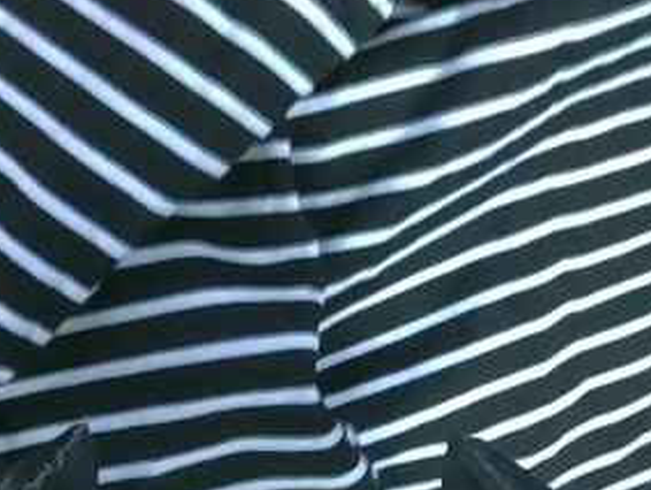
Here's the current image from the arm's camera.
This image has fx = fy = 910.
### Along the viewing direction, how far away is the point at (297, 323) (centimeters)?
Approximately 16.3 cm

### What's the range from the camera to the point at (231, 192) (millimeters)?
Approximately 164 mm

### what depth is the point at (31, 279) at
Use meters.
Approximately 0.145 m

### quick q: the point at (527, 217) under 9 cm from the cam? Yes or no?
No

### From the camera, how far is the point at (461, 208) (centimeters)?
Approximately 18.8 cm

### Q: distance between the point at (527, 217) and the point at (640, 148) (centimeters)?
Approximately 2.9 cm

